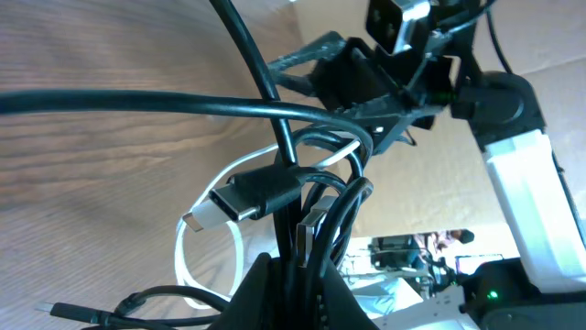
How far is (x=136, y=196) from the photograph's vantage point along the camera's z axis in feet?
1.22

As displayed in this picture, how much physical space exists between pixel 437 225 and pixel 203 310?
0.78m

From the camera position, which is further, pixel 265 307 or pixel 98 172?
pixel 98 172

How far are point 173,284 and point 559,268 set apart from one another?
1.436 feet

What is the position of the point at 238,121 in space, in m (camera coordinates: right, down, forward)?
(-0.110, -0.086, 0.581)

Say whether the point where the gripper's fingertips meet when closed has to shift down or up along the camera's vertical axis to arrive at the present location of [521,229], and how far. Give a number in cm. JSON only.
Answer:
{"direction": "down", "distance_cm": 3.1}

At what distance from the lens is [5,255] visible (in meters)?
0.26

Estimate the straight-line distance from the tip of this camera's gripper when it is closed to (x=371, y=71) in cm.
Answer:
20.6

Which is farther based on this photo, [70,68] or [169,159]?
[169,159]

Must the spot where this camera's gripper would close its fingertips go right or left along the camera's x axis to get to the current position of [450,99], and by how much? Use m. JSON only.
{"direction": "right", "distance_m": 0.151}

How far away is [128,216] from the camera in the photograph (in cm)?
35.6

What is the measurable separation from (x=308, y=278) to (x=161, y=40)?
1.566 feet

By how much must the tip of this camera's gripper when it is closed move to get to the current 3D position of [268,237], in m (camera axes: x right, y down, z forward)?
(-0.052, 0.112, 0.503)

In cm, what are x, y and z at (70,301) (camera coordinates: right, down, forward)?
(-22.1, 13.4, 29.0)

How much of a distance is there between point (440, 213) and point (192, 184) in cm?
78.4

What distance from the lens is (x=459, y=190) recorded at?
888mm

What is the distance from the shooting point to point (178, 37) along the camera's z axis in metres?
0.48

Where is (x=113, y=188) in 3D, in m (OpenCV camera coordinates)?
(-0.214, 0.027, 0.346)

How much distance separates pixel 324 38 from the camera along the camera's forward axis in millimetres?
268

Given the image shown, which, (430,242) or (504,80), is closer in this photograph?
(504,80)

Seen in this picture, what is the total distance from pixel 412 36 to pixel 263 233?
1.485ft

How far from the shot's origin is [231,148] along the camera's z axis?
54.6cm

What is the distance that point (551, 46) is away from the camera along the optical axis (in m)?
0.71

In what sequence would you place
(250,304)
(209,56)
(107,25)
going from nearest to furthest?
(250,304) → (107,25) → (209,56)

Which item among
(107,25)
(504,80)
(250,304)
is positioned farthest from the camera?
(107,25)

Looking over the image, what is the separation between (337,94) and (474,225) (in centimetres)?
83.3

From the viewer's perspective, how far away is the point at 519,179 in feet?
0.93
